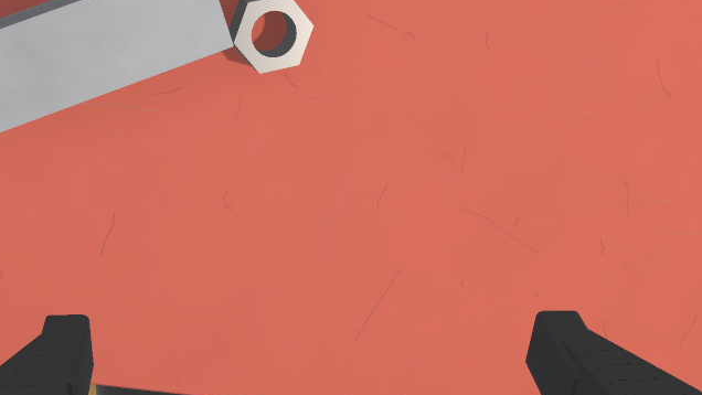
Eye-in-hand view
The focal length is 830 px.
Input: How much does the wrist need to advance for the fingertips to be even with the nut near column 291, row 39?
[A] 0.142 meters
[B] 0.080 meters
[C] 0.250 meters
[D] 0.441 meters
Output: C
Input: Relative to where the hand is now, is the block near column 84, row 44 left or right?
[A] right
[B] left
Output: B
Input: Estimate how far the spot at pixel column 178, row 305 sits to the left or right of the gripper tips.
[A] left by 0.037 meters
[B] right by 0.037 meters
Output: A
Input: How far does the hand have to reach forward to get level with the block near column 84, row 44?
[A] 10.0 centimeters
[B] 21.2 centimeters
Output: B
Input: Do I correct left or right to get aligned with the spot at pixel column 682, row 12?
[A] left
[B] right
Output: B
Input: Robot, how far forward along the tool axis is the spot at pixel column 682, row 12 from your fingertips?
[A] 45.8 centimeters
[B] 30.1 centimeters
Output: B
